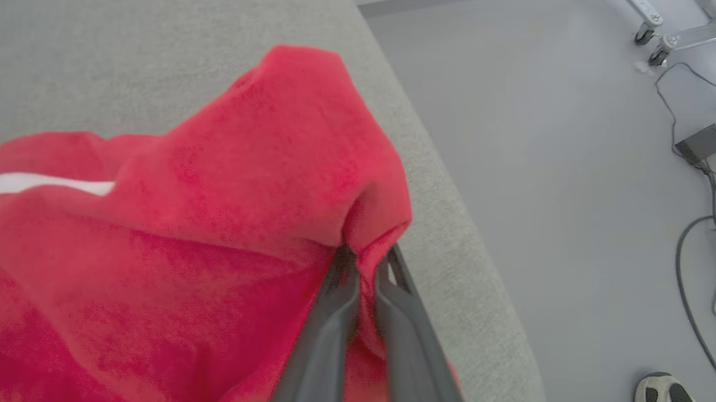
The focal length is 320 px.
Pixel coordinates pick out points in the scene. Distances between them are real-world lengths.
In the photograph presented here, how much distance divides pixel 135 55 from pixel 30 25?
9.6cm

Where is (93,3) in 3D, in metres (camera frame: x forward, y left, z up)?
(0.242, 0.212, 0.159)

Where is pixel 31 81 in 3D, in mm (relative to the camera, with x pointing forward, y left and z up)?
(203, 219, 80)

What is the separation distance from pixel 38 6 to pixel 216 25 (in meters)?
0.146

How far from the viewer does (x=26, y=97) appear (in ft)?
0.648

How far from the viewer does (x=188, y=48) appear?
0.230 metres

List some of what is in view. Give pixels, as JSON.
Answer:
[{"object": "pale floor", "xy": [561, 183]}]

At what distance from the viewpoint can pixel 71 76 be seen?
0.682 ft

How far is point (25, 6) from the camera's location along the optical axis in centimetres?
23.6

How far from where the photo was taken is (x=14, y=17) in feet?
0.753

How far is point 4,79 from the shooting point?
20.2 cm

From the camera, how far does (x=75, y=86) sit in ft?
0.673

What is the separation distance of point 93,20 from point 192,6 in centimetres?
7.3

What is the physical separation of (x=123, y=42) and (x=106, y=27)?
0.080ft

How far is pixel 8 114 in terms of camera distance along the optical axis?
0.191m
